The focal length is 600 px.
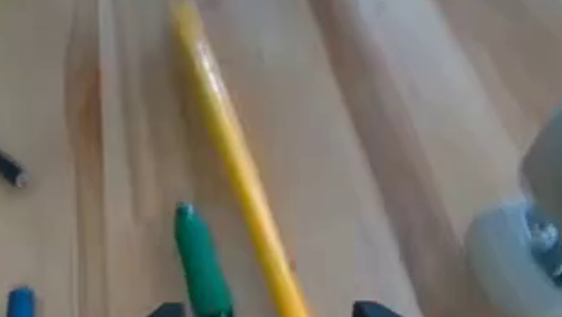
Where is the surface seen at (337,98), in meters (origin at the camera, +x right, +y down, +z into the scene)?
(0.019, -0.021, 0.216)

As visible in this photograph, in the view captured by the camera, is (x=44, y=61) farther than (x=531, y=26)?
Yes

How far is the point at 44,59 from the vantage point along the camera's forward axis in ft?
0.83

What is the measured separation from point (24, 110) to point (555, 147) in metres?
0.19

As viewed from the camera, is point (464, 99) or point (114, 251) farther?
point (464, 99)

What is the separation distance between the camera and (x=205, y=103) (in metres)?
0.22

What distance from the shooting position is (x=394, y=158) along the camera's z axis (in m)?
0.20

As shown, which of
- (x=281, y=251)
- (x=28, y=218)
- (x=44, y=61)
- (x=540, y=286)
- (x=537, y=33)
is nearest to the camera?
(x=540, y=286)

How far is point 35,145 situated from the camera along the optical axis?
0.725ft

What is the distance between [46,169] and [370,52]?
127 mm

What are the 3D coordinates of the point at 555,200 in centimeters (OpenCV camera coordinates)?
(5.8, 0.9, 13.3)

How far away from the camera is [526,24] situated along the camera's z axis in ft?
0.74

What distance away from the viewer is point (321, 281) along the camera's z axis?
17.2cm

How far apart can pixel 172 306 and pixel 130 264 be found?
90mm

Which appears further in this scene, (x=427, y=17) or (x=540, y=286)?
(x=427, y=17)

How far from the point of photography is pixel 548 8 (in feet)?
0.75

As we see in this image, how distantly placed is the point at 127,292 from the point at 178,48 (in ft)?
0.36

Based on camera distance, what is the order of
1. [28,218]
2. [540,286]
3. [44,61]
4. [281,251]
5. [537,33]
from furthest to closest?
[44,61] → [537,33] → [28,218] → [281,251] → [540,286]

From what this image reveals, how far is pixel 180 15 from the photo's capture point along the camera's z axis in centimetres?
25.6

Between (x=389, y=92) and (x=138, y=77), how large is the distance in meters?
0.10

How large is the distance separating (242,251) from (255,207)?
0.01m

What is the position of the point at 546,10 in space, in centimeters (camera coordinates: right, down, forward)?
(9.3, -5.2, 22.8)

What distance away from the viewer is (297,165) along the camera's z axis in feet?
0.65
